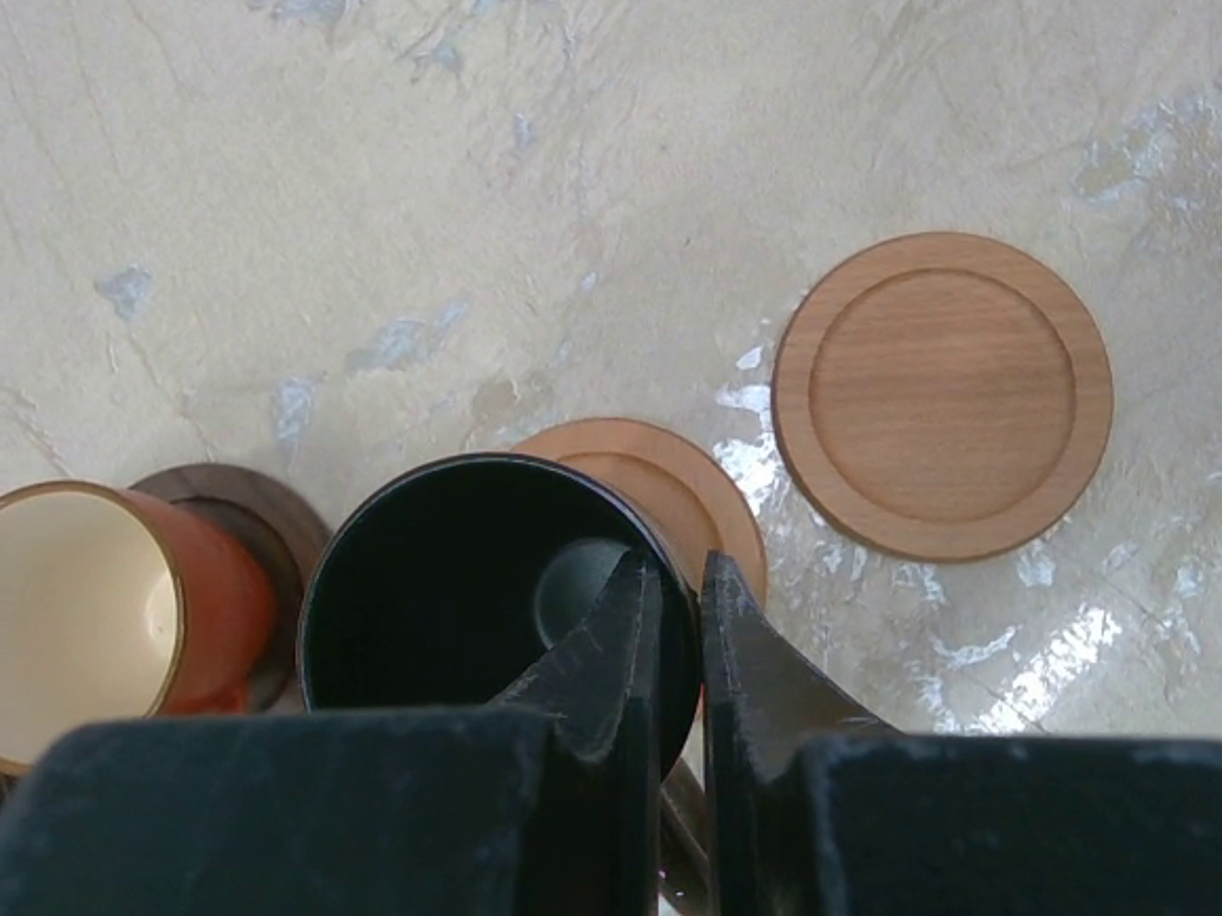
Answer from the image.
Question: What is the distance between the camera and the tan coaster at (944,372)?
A. 6.0 cm
B. 43.2 cm
C. 22.4 cm
D. 11.6 cm
Answer: C. 22.4 cm

Question: Tell me the width of the tan coaster at (944,372) in the real world.
A. 8.9 cm
B. 93.3 cm
C. 42.6 cm
D. 19.5 cm
Answer: A. 8.9 cm

Question: From this vantage point, how far off is the dark brown coaster at (237,499)?
A. 6.3 cm
B. 23.8 cm
C. 12.2 cm
Answer: B. 23.8 cm

